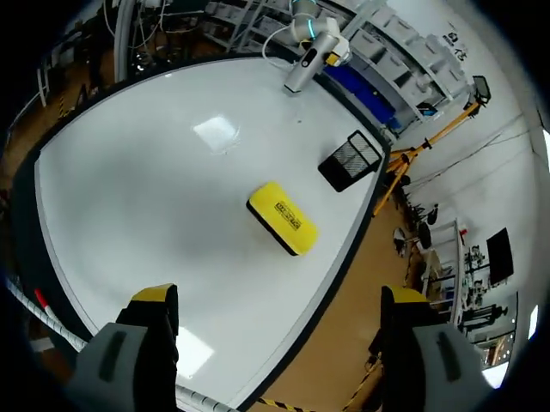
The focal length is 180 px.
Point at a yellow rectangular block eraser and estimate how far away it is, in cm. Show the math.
Location: (270, 203)
Edge pixels: (258, 190), (309, 249)
Size in pixels = sqrt((309 - 258)**2 + (249 - 190)**2) = 78 px
Actual size ~ 10.9 cm
Depth = focal length * actual size / size in pixels = 180 * 10.9 / 78 = 25.2 cm
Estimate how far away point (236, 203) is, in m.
0.254
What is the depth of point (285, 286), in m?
0.240
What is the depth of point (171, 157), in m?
0.232
